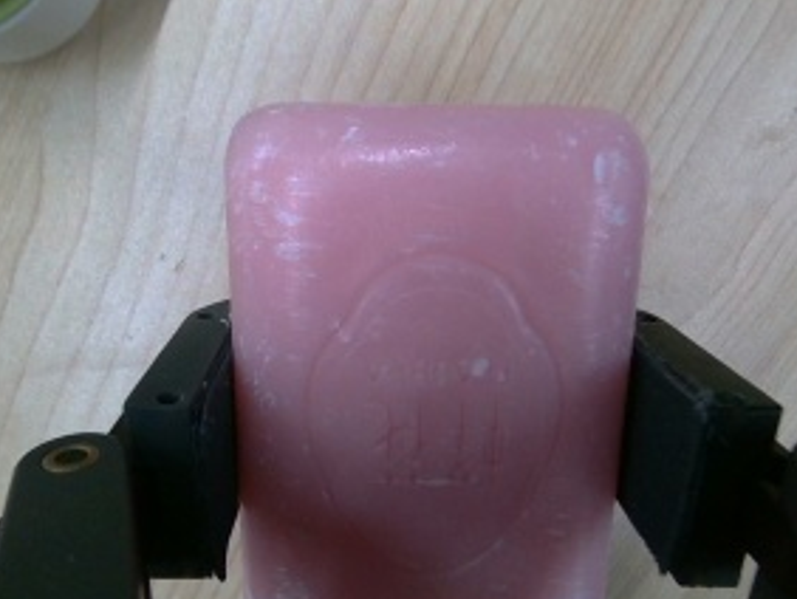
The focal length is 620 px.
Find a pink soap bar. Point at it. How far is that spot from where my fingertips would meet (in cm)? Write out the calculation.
Where the fingertips would meet: pixel (408, 377), depth ≈ 11.4 cm
Pink soap bar: pixel (436, 224), depth ≈ 6.3 cm
Forward = object depth - fingertip depth = 6.3 - 11.4 = -5.1 cm
Right of the fingertips ≈ -0.1 cm
Down from the fingertips ≈ -1.9 cm
Distance = sqrt(forward^2 + right^2 + down^2) = sqrt((-5.1)^2 + (-0.1)^2 + (-1.9)^2) = 5.4 cm
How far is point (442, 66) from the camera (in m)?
0.120
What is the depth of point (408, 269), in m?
0.063
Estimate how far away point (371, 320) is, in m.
0.064
